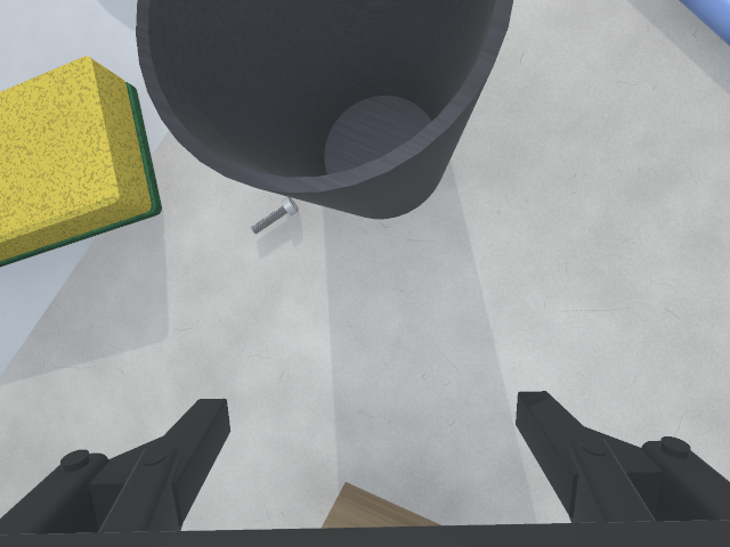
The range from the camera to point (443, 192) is 7 in.
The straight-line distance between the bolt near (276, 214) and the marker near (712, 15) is 7 in.
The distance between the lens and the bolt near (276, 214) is 7 in.
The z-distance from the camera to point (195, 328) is 7 in.
